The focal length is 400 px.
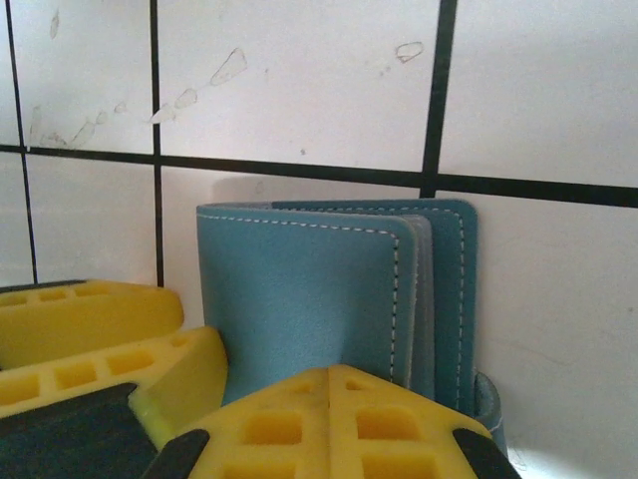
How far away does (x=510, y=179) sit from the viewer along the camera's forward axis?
86 millimetres

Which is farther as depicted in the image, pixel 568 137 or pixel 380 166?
pixel 380 166

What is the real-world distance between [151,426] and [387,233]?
67 mm

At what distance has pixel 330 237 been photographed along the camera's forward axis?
0.293 feet

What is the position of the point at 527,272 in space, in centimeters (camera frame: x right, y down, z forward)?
(4.7, 0.7, 8.7)

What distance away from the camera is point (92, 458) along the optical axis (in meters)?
0.08

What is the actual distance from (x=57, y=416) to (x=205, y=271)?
0.05 m

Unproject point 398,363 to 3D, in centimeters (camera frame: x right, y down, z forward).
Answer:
(1.7, 2.6, 8.5)

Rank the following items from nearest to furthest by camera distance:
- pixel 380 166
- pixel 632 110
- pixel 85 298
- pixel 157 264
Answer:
1. pixel 632 110
2. pixel 380 166
3. pixel 85 298
4. pixel 157 264

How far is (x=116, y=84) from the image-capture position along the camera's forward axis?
0.15m

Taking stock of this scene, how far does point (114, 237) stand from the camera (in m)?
0.16

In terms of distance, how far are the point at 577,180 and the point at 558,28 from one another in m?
0.03

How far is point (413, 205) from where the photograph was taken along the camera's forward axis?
0.313 feet

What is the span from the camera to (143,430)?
0.09 meters

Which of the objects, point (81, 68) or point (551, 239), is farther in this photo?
point (81, 68)

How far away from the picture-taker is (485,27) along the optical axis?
0.08m

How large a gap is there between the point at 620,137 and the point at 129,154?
152 mm

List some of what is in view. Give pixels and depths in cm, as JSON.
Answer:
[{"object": "card holder", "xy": [299, 288], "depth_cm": 9.8}]
